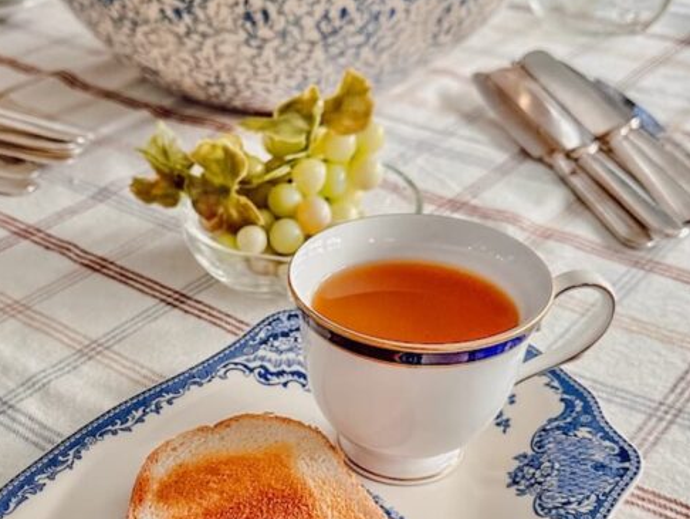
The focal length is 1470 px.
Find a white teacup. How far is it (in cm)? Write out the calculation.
Pixel: (426, 378)
Edges: (320, 404), (587, 270)
Apparent size = sqrt((587 - 320)^2 + (404 - 270)^2) = 299 px
Physical size ≈ 10.2 cm
Distance = focal length * physical size / apparent size = 1470 * 10.2 / 299 = 50.1 cm
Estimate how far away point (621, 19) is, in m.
0.940
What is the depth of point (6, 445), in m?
0.555
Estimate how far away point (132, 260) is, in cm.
67.5
